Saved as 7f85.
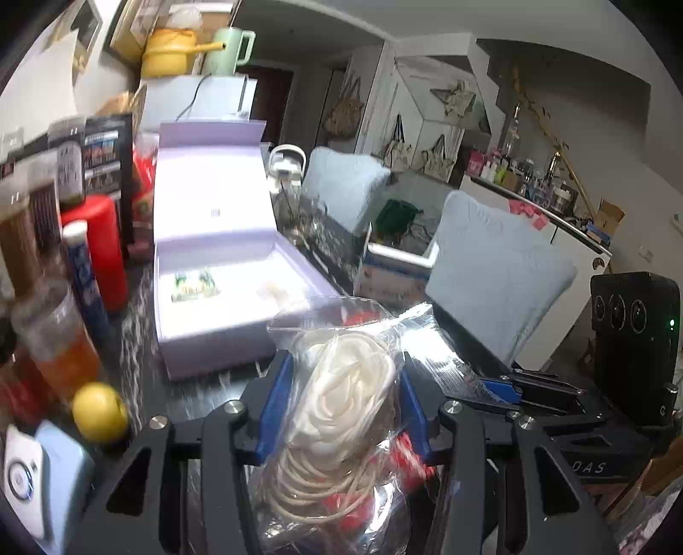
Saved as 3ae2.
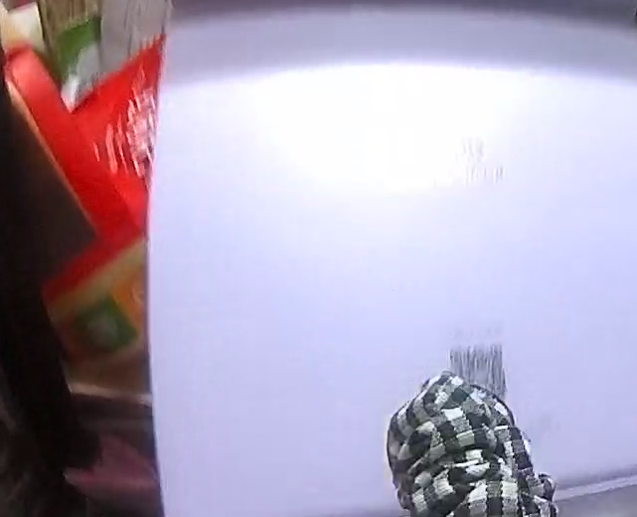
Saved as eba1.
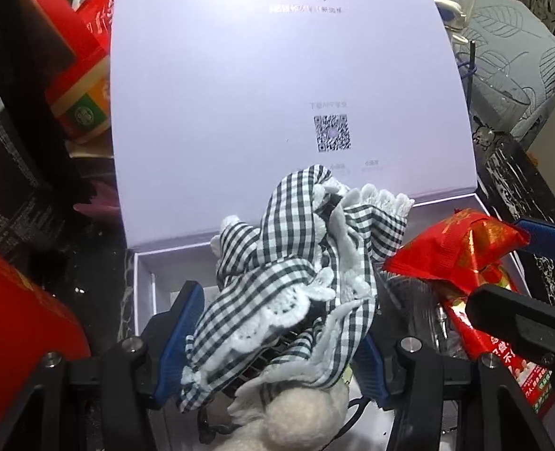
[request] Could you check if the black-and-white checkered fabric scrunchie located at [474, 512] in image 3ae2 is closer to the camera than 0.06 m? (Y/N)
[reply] N
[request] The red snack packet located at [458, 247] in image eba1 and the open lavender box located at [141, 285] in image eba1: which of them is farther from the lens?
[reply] The open lavender box is further.
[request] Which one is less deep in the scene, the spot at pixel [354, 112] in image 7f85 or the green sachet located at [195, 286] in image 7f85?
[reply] Looks like the green sachet located at [195, 286] in image 7f85.
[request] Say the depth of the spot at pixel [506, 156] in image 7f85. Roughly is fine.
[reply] I'd say 1.51 m.
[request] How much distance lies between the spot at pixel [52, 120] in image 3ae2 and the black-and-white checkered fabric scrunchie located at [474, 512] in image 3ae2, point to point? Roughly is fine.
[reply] Somewhere around 0.18 m.
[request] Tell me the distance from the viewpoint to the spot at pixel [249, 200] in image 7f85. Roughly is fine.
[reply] The depth is 0.45 m.
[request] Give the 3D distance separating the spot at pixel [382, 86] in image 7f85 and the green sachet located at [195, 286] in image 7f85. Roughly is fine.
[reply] The distance is about 2.18 m.
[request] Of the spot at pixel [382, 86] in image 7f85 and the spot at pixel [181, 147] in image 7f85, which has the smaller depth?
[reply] The spot at pixel [181, 147] in image 7f85.
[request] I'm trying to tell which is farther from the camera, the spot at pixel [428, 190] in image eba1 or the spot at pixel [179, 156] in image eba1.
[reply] It would be the spot at pixel [428, 190] in image eba1.
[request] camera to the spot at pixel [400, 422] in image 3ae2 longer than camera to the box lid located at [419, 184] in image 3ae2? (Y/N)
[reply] N
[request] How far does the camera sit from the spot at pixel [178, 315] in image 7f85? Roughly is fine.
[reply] Estimated at 0.30 m.
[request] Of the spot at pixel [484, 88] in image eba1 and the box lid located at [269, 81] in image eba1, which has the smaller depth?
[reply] The box lid located at [269, 81] in image eba1 is closest.
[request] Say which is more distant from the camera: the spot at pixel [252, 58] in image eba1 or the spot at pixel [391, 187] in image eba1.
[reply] The spot at pixel [391, 187] in image eba1 sits farther back.
